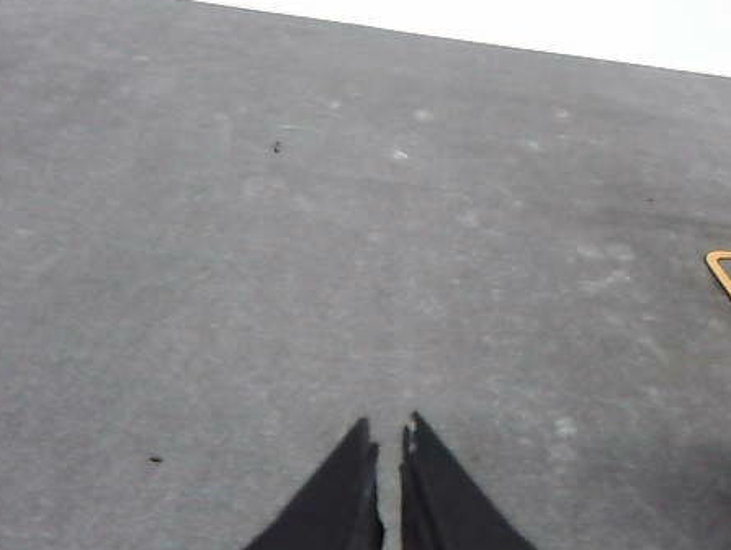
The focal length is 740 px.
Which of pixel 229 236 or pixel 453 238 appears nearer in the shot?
pixel 229 236

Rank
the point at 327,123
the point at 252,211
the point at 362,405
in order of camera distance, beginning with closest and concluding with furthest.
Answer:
1. the point at 362,405
2. the point at 252,211
3. the point at 327,123

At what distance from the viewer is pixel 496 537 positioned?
8.8 cm

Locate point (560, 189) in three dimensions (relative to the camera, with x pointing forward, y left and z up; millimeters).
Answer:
(463, -122, 54)

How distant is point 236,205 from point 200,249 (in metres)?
0.047

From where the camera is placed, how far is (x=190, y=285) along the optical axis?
33.6 centimetres

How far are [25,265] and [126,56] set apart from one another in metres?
0.275

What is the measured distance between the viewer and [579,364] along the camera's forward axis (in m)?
0.323

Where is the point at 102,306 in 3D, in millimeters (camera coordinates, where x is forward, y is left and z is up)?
(316, 110, -13)

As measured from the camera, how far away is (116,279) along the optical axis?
13.10 inches

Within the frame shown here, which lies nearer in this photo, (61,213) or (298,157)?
(61,213)

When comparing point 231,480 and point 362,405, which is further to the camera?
point 362,405

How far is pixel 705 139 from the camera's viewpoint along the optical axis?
568mm

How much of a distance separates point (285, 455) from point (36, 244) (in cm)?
16.8

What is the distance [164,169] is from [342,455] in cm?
33.8

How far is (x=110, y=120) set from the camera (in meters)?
0.464

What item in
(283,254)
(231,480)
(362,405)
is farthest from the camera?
(283,254)

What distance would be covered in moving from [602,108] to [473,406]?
15.27 inches

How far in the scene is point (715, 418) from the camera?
30.5 cm

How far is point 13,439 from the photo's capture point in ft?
0.835

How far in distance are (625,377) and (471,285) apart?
84mm

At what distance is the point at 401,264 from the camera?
1.220 feet

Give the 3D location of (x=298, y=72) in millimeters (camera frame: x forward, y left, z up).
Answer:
(575, 52, 157)
